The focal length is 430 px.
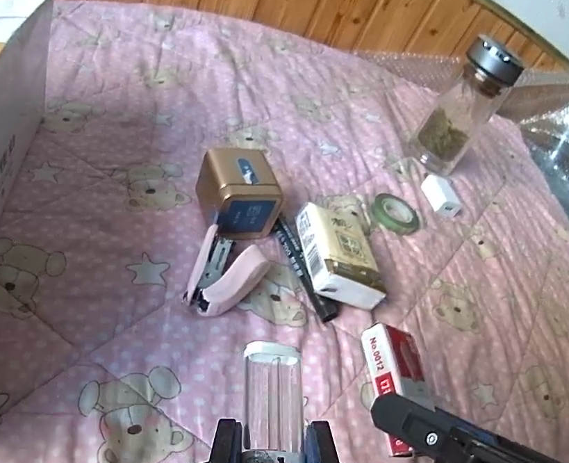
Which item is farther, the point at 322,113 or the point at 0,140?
the point at 322,113

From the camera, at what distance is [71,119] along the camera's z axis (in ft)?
1.161

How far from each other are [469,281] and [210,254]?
261 millimetres

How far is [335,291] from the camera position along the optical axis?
0.286 meters

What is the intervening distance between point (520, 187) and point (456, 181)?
19.2 cm

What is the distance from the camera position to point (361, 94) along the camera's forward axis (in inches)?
23.91

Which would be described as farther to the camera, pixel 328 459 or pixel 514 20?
pixel 514 20

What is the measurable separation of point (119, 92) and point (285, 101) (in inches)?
7.63

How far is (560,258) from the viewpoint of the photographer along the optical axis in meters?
0.534

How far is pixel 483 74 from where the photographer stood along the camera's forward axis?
44.5 centimetres

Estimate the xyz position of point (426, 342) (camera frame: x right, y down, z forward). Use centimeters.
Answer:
(11.3, 8.4, 31.8)

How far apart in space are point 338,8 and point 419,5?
146mm

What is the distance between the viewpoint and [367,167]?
18.14 inches

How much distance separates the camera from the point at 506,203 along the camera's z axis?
0.567m

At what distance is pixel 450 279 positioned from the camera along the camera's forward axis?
1.267ft

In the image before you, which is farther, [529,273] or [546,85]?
[546,85]

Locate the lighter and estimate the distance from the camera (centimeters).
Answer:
(271,418), 11.6 centimeters

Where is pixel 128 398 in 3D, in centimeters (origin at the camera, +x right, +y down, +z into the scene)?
(-8.4, 8.7, 20.7)
